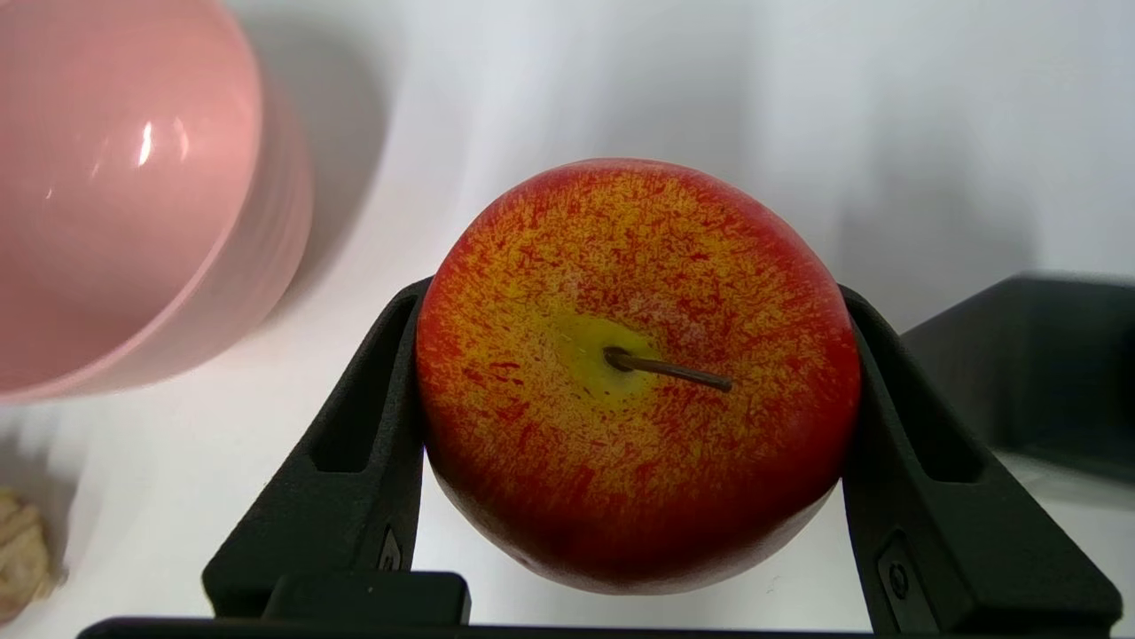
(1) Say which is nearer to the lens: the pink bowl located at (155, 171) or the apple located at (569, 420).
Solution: apple
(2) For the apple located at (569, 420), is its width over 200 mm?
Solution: Nope.
